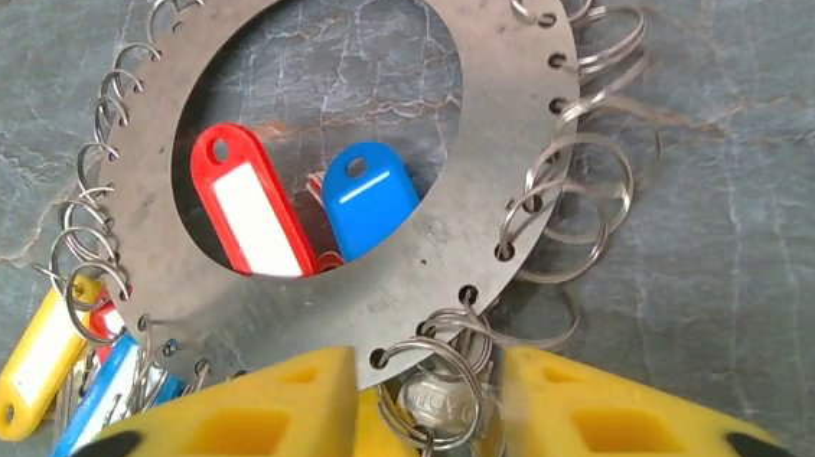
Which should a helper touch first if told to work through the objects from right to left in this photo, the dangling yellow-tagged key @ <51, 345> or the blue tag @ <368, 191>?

The blue tag

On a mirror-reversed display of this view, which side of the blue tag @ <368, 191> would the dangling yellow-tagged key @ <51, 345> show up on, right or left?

Right

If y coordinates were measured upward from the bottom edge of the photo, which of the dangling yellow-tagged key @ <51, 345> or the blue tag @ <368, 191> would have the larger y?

The blue tag

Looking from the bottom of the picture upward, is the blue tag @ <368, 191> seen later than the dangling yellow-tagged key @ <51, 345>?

Yes

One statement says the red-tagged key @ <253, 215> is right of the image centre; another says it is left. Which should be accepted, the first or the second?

The second

